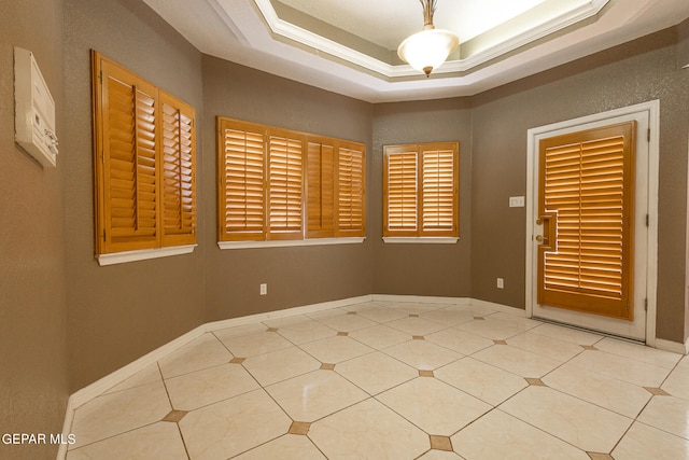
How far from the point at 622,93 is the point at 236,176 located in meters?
3.96

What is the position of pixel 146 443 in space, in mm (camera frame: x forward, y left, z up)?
(1603, 1035, -1117)

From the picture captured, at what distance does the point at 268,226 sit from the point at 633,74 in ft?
12.9

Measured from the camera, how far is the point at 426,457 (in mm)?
1507

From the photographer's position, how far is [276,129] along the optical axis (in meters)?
3.60

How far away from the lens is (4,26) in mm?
819

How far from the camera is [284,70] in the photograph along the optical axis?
3502 mm

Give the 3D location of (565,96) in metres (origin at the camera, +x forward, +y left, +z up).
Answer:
(3.32, -2.40, 1.45)

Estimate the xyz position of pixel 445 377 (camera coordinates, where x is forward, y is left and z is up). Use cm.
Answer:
(229, -75, -110)

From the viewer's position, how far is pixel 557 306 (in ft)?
11.3

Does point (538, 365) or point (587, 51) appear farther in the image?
point (587, 51)

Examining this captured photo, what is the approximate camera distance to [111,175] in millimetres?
2158

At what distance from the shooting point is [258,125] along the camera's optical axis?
348cm

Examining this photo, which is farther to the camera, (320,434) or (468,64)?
(468,64)

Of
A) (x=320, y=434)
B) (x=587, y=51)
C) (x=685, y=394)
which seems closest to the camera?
(x=320, y=434)

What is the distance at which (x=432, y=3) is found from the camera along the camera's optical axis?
8.14 ft

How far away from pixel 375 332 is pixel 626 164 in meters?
2.94

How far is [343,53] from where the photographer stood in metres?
3.35

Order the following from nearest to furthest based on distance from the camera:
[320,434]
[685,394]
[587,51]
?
1. [320,434]
2. [685,394]
3. [587,51]

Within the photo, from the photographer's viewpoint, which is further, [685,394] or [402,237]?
[402,237]

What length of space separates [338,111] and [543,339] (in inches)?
140

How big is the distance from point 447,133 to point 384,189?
115 cm

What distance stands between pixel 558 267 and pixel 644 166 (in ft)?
4.02
